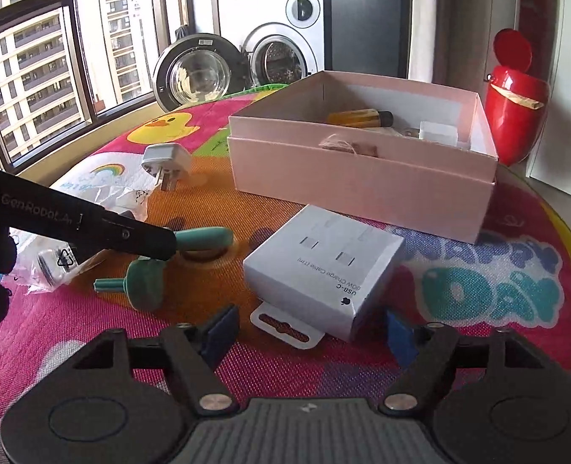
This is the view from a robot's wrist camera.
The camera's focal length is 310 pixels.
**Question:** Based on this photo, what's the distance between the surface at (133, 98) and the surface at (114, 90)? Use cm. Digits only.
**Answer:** 17.8

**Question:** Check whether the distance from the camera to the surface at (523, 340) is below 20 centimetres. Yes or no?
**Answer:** yes

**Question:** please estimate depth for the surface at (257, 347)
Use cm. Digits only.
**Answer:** 15.3

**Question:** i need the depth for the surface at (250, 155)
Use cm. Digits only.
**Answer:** 24.2

